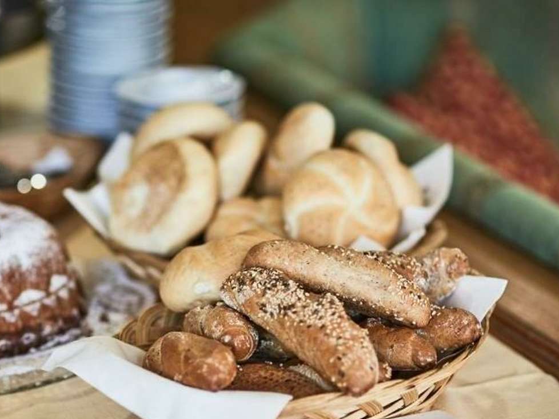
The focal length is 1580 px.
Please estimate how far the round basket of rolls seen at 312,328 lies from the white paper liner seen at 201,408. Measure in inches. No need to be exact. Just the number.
4

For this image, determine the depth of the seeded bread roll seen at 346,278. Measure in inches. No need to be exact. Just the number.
49

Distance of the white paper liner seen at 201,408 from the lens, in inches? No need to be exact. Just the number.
47

